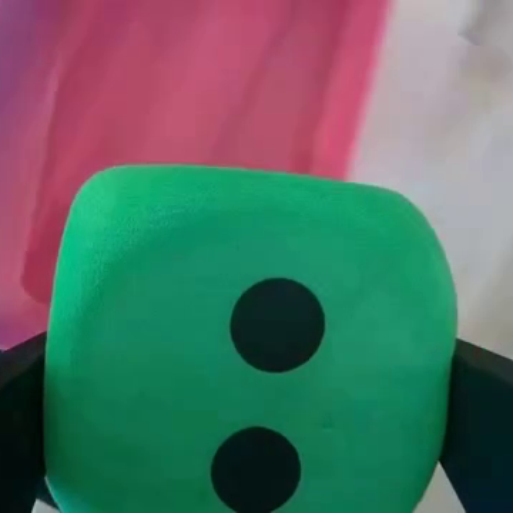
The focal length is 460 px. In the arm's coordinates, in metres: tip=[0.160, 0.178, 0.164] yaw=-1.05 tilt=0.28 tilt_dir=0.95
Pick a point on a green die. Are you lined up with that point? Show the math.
Green die: at (250, 348)
Where the gripper would land: (241, 341)
Error right in the picture: about 0.002 m
Error up in the picture: about 0.007 m
Picture right, in the arm's axes = (cos(yaw), sin(yaw)) = (cos(-1.05), sin(-1.05)) = (0.498, -0.867)
Picture up, in the arm's axes = (-sin(yaw), cos(yaw)) = (0.867, 0.498)
Move = error right * picture right + error up * picture up = 0.002 * (0.498, -0.867) + 0.007 * (0.867, 0.498) = (0.007, 0.002) m
Goal = tip + move = (0.160, 0.178) + (0.007, 0.002) = (0.167, 0.180) m
Distance to move = sqrt(0.007^2 + 0.002^2) = 0.007 m
Lined up (within 0.02 m)? 0.007 < 0.02, so yes
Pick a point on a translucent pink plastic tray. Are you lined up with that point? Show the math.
Translucent pink plastic tray: at (218, 83)
Where the gripper would land: (241, 341)
Error right in the picture: about -0.020 m
Error up in the picture: about 0.110 m
Picture right, in the arm's axes = (cos(yaw), sin(yaw)) = (cos(-1.05), sin(-1.05)) = (0.498, -0.867)
Picture up, in the arm's axes = (-sin(yaw), cos(yaw)) = (0.867, 0.498)
Move = error right * picture right + error up * picture up = -0.020 * (0.498, -0.867) + 0.110 * (0.867, 0.498) = (0.085, 0.072) m
Goal = tip + move = (0.160, 0.178) + (0.085, 0.072) = (0.245, 0.250) m
Distance to move = sqrt(0.085^2 + 0.072^2) = 0.111 m
Lined up (within 0.02 m)? 0.111 >= 0.02, so no
